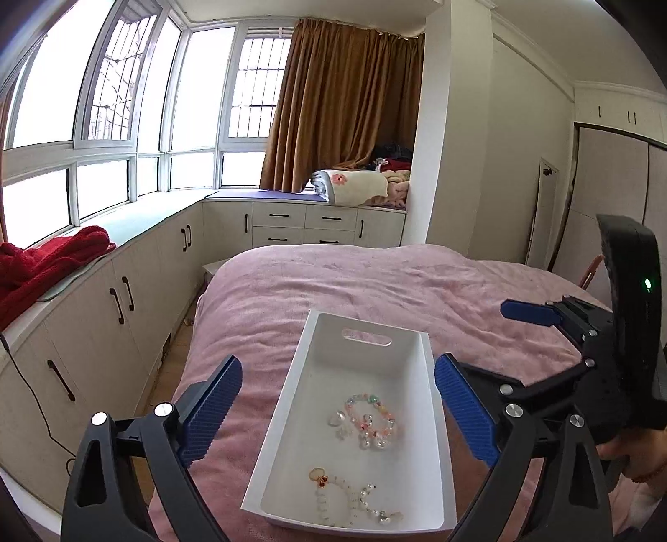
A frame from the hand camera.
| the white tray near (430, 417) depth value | 24.1cm |
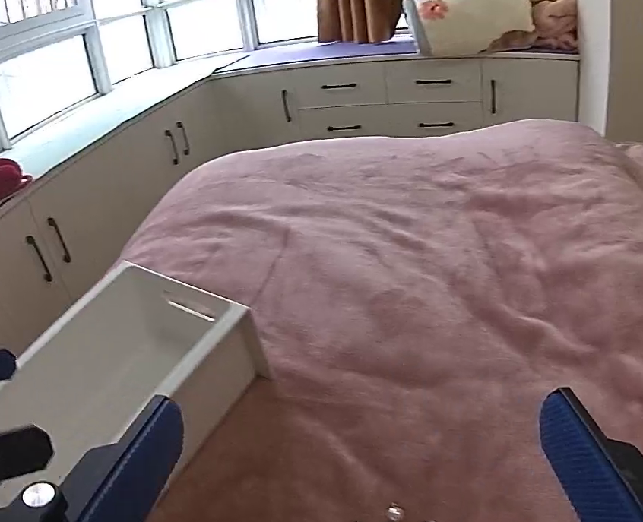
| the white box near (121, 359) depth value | 49.4cm |
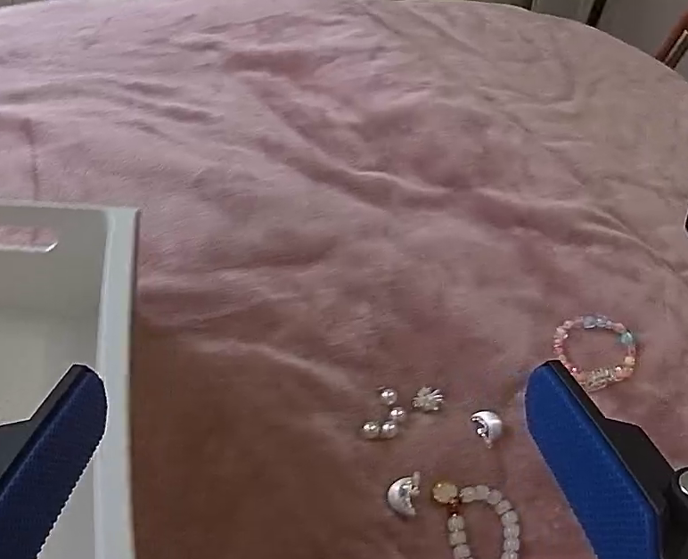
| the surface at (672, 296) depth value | 46.2cm |
